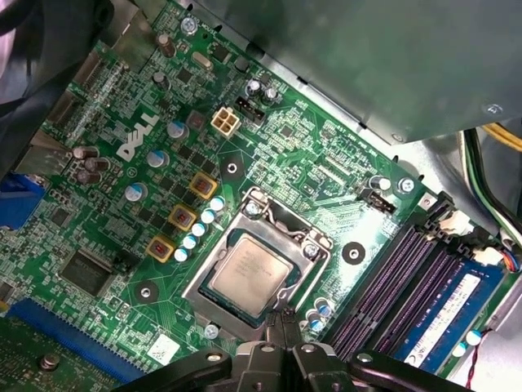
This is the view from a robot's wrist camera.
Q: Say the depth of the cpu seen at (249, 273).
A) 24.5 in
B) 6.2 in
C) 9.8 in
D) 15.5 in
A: B
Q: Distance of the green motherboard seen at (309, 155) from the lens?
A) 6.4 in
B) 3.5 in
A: A
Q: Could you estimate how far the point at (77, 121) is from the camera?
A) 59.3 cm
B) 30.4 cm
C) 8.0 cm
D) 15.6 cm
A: D
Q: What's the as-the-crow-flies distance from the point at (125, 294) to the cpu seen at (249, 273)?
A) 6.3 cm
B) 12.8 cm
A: A
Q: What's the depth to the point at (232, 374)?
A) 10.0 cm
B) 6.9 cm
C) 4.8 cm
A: A
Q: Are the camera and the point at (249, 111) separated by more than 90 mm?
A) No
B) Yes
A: B
